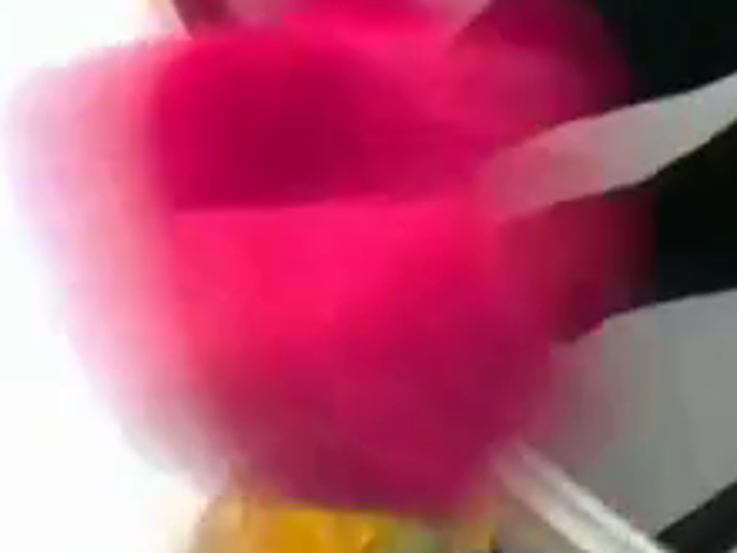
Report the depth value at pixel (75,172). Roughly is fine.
It's 39 centimeters away.
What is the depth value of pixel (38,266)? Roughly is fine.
37 centimeters.
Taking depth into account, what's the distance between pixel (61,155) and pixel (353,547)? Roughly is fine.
About 16 centimeters apart.
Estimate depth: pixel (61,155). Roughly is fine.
39 centimeters from the camera.
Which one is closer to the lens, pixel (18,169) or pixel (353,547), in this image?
It looks like pixel (353,547) is nearer.
